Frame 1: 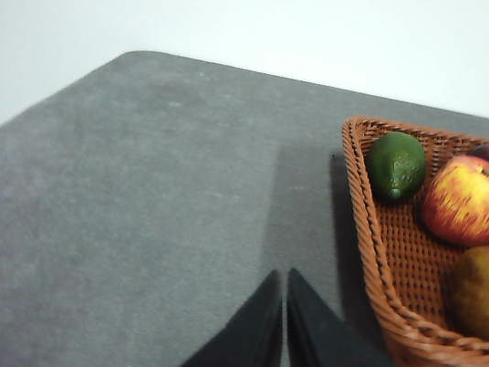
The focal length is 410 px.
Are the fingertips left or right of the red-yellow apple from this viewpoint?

Left.

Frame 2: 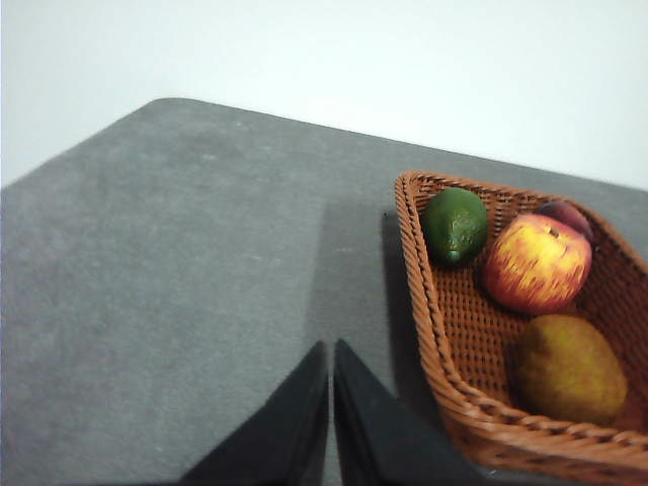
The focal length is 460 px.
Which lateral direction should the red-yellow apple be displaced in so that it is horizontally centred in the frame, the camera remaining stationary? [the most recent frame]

Left.

